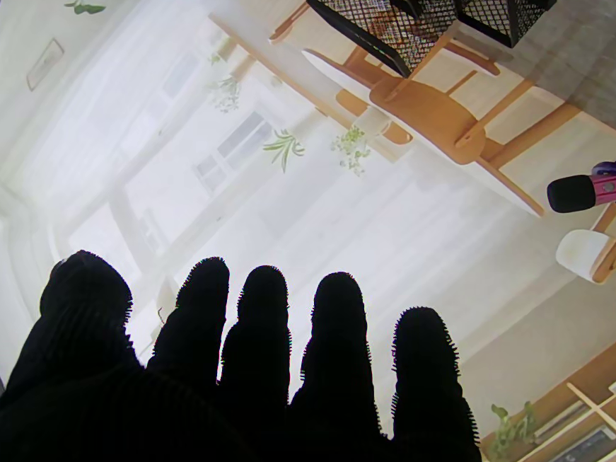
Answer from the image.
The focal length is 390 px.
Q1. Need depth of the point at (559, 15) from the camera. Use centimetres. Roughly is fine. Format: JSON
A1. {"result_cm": 33}

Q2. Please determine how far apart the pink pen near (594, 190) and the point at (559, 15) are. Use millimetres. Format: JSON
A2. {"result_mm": 207}

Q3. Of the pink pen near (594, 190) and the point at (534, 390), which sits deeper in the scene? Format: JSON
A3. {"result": "point at (534, 390)"}

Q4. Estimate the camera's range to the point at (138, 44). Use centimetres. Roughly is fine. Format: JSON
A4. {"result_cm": 78}

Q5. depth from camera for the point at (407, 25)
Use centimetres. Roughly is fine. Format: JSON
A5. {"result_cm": 30}

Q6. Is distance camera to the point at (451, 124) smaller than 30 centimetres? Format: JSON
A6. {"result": false}

